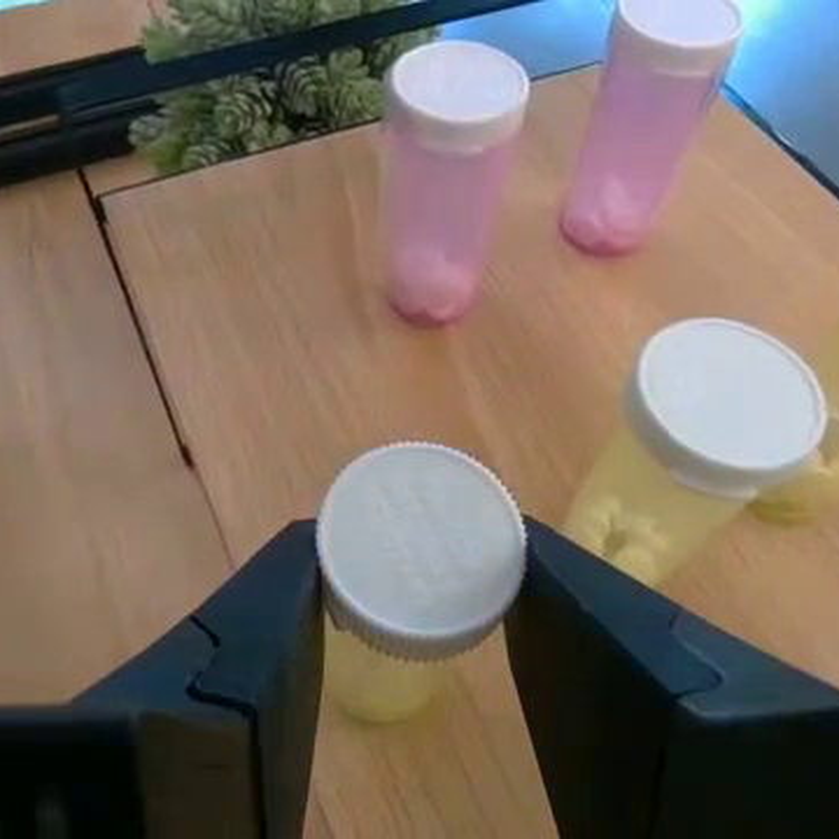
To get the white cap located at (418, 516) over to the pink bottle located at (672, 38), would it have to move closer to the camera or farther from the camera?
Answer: farther
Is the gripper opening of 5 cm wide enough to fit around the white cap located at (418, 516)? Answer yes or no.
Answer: yes
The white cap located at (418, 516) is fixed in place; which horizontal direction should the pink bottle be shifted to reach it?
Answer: left
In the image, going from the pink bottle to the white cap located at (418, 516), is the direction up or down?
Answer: down
